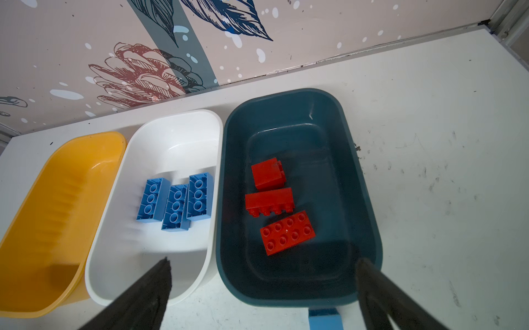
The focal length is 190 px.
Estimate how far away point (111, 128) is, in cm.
42.9
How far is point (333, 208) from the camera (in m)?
0.25
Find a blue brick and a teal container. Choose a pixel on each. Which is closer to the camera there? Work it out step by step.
Blue brick: at (151, 211), depth ≈ 28.5 cm
Teal container: at (291, 126), depth ≈ 31.5 cm
Compare the depths: 28.5 < 31.5
Closer to the camera: blue brick
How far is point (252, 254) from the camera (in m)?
0.25
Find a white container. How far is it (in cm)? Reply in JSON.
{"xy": [173, 149], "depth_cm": 35.0}
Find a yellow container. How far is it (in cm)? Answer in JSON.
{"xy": [46, 242], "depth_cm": 30.6}
